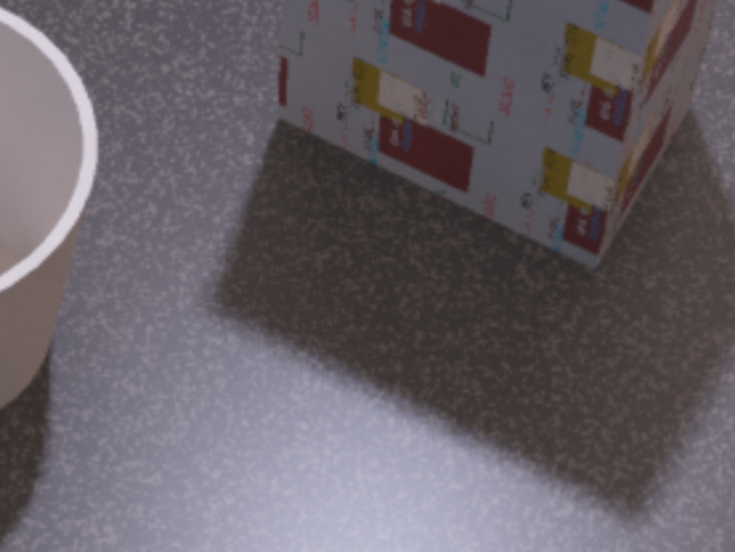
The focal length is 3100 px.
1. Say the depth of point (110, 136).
around 775 mm
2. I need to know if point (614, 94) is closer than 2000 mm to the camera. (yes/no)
yes
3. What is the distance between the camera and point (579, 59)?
around 694 mm
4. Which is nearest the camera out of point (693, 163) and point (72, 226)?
point (72, 226)
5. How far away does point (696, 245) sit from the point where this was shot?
around 767 mm
